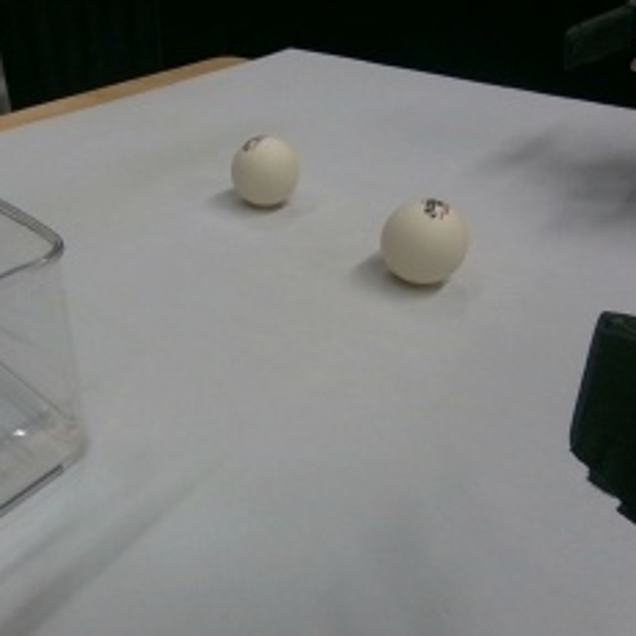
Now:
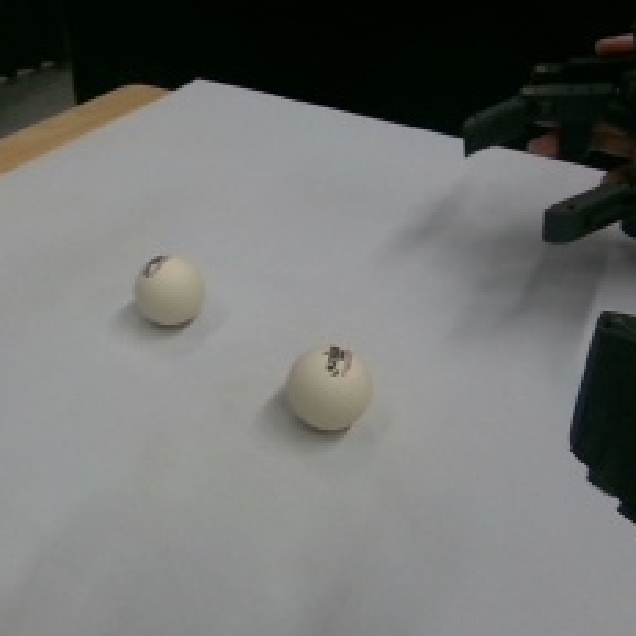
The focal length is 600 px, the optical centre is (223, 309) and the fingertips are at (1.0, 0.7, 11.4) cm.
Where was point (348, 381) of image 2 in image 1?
[445, 224]
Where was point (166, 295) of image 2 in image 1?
[263, 169]
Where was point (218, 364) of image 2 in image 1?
[311, 237]
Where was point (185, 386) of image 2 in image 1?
[278, 249]
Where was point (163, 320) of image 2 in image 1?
[258, 199]
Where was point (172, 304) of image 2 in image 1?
[268, 177]
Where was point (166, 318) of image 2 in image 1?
[261, 195]
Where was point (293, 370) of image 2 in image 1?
[388, 222]
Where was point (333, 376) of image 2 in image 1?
[431, 218]
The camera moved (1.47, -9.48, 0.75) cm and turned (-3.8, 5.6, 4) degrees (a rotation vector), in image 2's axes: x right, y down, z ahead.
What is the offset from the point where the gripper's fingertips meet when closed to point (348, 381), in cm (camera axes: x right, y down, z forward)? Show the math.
Same point in image 1: (445, 224)
Lens distortion: small
Corrected for the turn = (445, 224) rotated by (3.8, -5.6, -4) degrees = (375, 173)
Shift in y = 173 - 381 = -208 px
Pixels from centre = 173 - 309 = -136 px
Depth = (focal length × move down - pixels from centre × move ahead) / shift = (600 × (-9.48) - (-136) × 0.75) / (-208) = (-5688 - (-102)) / (-208) = -5586 / (-208) = 26.9 cm
Right of the camera = (x - centre x) × depth / focal length = (348 - 223) × 26.9 / 600 = 5.6 cm
Down from the camera = (y - centre y) × depth / focal length = (381 - 309) × 26.9 / 600 = 3.2 cm
From the fingertips = (right, down, depth) - fingertips = (5.6, 3.2, 26.9) - (1.0, 0.7, 11.4) = (4.6, 2.5, 15.5) cm
Between the fingers? no
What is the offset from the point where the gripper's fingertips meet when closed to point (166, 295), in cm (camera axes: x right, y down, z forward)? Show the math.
Same point in image 1: (263, 169)
Lens distortion: small
Corrected for the turn = (263, 169) rotated by (3.8, -5.6, -4) degrees = (193, 126)
Shift in y = 126 - 295 = -169 px
Pixels from centre = 126 - 309 = -183 px
Depth = (focal length × move down - pixels from centre × move ahead) / shift = (600 × (-9.48) - (-183) × 0.75) / (-169) = (-5688 - (-137.25)) / (-169) = -5550.75 / (-169) = 32.8 cm
Right of the camera = (x - centre x) × depth / focal length = (166 - 223) × 32.8 / 600 = -3.1 cm
Down from the camera = (y - centre y) × depth / focal length = (295 - 309) × 32.8 / 600 = -0.8 cm
From the fingertips = (right, down, depth) - fingertips = (-3.1, -0.8, 32.8) - (1.0, 0.7, 11.4) = (-4.1, -1.5, 21.4) cm
Between the fingers? no
